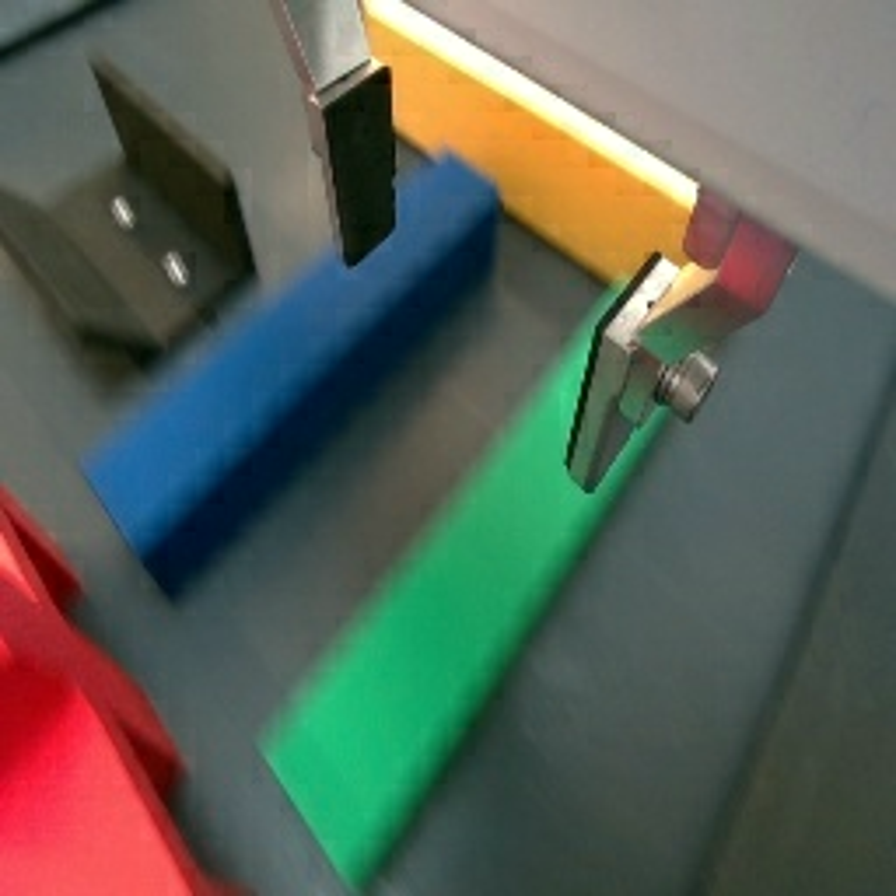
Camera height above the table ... 20.3 cm
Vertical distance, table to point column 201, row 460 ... 3.6 cm
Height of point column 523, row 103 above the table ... 5.3 cm
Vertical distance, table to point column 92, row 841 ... 6.7 cm
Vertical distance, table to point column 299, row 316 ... 3.6 cm
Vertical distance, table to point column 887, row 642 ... 2.9 cm
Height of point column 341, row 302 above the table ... 3.6 cm
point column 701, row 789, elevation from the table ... 0.0 cm
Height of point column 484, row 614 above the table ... 3.6 cm
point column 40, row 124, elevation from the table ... 0.0 cm
